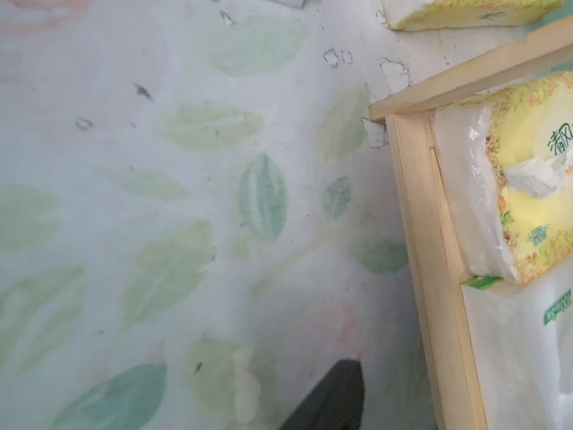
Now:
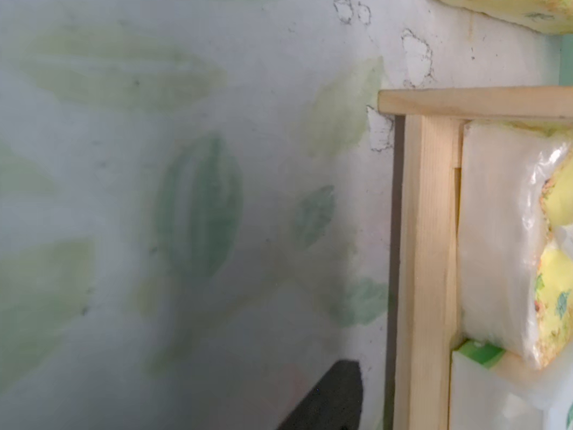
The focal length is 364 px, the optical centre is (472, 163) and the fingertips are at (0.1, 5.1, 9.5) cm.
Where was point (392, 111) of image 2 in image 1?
[377, 117]
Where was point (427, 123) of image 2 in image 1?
[399, 119]
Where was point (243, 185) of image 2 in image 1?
[286, 182]
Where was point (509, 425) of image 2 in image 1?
[504, 329]
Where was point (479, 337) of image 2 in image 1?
[480, 273]
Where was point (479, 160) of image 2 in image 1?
[444, 137]
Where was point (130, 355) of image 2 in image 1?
[240, 284]
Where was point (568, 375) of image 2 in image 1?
[545, 286]
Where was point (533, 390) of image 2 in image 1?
[514, 299]
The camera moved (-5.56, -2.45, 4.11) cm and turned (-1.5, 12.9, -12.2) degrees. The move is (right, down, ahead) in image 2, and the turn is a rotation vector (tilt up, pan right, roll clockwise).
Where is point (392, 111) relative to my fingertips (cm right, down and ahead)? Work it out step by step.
In image 1: (377, 117)
Lens distortion: small
With the camera's turn undone = (377, 117) rotated by (1.5, -12.9, 12.2) degrees = (297, 73)
Parallax in x = 297 - 392 = -95 px
Pixels from centre = 297 - 472 = -175 px
Depth = (focal length * move right - pixels from centre * move ahead) / parallax = (364 * (-5.56) - (-175) * 4.11) / (-95) = (-2023.84 - (-719.25)) / (-95) = -1304.59 / (-95) = 13.7 cm
Right of the camera ≈ -3.0 cm
Down from the camera ≈ -1.8 cm
From the fingertips = (right, down, depth) - fingertips = (-3.0, -1.8, 13.7) - (0.1, 5.1, 9.5) = (-3.1, -6.9, 4.2) cm
Between the fingers? no
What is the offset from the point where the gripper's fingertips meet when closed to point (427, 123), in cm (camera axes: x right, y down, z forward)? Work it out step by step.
In image 1: (399, 119)
Lens distortion: small
With the camera's turn undone = (399, 119) rotated by (1.5, -12.9, 12.2) degrees = (322, 81)
Parallax in x = 322 - 427 = -105 px
Pixels from centre = 322 - 472 = -150 px
Depth = (focal length * move right - pixels from centre * move ahead) / parallax = (364 * (-5.56) - (-150) * 4.11) / (-105) = (-2023.84 - (-616.5)) / (-105) = -1407.34 / (-105) = 13.4 cm
Right of the camera = (x - centre x) * depth / focal length = (427 - 472) * 13.4 / 364 = -1.7 cm
Down from the camera = (y - centre y) * depth / focal length = (123 - 163) * 13.4 / 364 = -1.5 cm
From the fingertips = (right, down, depth) - fingertips = (-1.7, -1.5, 13.4) - (0.1, 5.1, 9.5) = (-1.8, -6.6, 3.9) cm
Between the fingers? no
